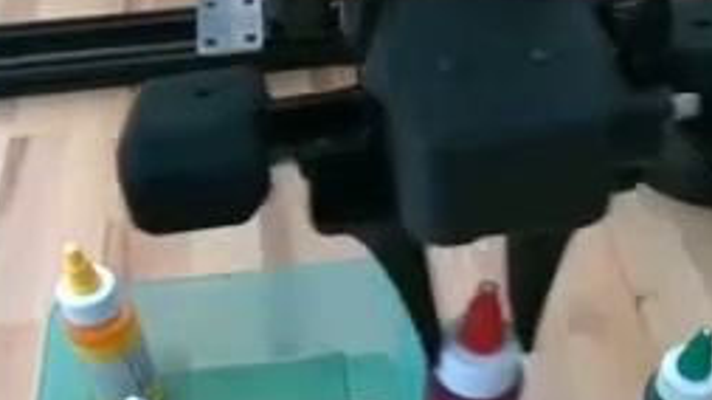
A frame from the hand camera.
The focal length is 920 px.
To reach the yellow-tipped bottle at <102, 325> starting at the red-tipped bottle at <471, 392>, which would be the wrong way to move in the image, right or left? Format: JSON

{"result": "right"}

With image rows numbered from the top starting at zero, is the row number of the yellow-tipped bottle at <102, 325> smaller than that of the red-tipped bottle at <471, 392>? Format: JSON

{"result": "yes"}

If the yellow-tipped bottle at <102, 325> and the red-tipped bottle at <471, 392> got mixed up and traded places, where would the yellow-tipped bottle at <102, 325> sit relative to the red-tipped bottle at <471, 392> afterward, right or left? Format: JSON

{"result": "right"}

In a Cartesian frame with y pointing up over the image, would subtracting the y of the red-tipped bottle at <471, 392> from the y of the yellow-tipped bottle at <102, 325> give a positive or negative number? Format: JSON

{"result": "positive"}

